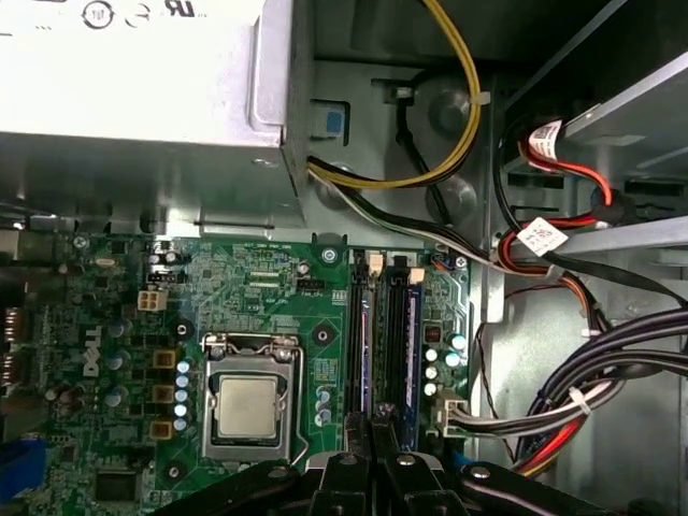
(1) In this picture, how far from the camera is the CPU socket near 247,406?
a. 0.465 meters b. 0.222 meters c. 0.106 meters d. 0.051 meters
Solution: b. 0.222 meters
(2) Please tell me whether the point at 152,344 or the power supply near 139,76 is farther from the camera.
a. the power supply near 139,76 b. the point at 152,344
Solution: b. the point at 152,344
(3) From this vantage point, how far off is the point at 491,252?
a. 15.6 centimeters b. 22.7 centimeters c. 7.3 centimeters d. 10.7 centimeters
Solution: b. 22.7 centimeters
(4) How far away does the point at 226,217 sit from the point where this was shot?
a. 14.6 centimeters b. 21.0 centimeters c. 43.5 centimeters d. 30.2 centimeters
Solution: b. 21.0 centimeters
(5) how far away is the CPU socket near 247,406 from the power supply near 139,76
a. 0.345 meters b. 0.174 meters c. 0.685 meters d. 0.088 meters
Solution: b. 0.174 meters
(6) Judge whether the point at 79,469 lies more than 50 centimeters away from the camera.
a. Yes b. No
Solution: b. No
